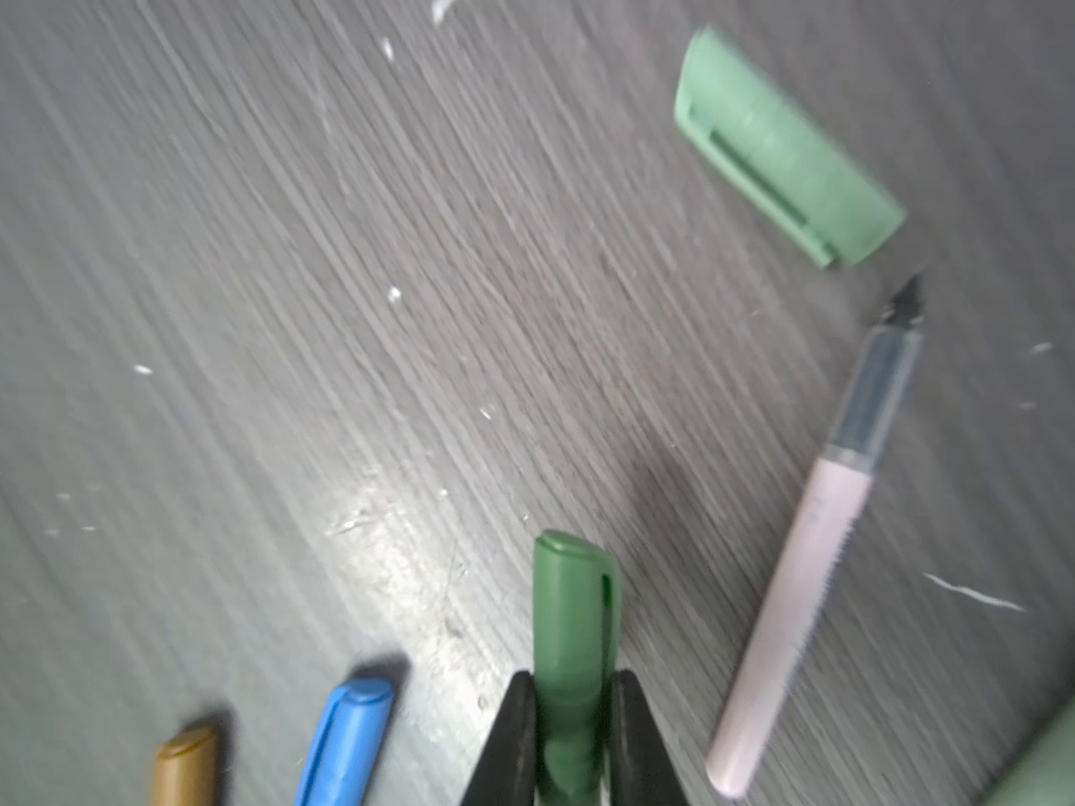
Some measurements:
### After rotating the image 180 degrees, does the pale pink pen at (834, 497) appear to the left of the orange-brown pen at (189, 755)?
Yes

### If this photo were printed on thin paper and viewed from the printed side, on which side would the blue cap at (348, 737) be: left or right?
Left

### If the photo were rotated 90 degrees clockwise, which would be further left: the orange-brown pen at (189, 755) or the pale pink pen at (834, 497)?
The orange-brown pen

### If you swept your eyes up from the bottom edge of the picture, which of the blue cap at (348, 737) or the pale pink pen at (834, 497) would you come to first?
The blue cap

### Were the blue cap at (348, 737) and the pale pink pen at (834, 497) swapped, would the camera then see the blue cap at (348, 737) to the right or left of the pale pink pen at (834, 497)?
Right

